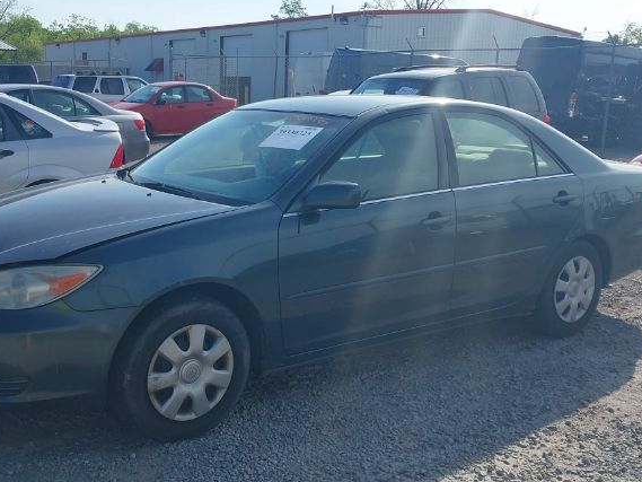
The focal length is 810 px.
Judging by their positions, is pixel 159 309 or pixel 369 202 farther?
pixel 369 202

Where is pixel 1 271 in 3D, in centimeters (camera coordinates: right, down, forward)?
(-141, 13, 350)

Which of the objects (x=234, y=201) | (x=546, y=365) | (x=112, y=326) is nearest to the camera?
(x=112, y=326)

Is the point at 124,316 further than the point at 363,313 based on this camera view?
No

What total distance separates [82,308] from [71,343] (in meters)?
0.16

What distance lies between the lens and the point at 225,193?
168 inches

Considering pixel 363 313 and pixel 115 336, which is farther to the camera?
pixel 363 313

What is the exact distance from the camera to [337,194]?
4029 millimetres

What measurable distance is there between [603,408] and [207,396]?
218cm

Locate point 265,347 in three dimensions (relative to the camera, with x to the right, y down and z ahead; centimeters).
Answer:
(-28, 53, 402)

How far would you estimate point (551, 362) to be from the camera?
5148mm

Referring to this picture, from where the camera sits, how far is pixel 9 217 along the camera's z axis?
13.3ft

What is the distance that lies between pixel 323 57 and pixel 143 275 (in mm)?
24941

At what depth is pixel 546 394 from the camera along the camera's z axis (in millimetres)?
4646

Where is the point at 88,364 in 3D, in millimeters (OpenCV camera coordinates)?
(-1013, 537, 3472)

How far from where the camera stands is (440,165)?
4812 millimetres

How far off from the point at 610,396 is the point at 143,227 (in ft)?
9.11

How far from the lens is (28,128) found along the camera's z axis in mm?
7529

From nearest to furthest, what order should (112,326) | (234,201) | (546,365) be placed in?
1. (112,326)
2. (234,201)
3. (546,365)

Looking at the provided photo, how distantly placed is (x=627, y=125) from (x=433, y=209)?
1581 cm

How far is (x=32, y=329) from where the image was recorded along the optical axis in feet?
11.1

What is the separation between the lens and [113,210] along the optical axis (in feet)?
13.1

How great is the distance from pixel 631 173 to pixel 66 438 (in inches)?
171
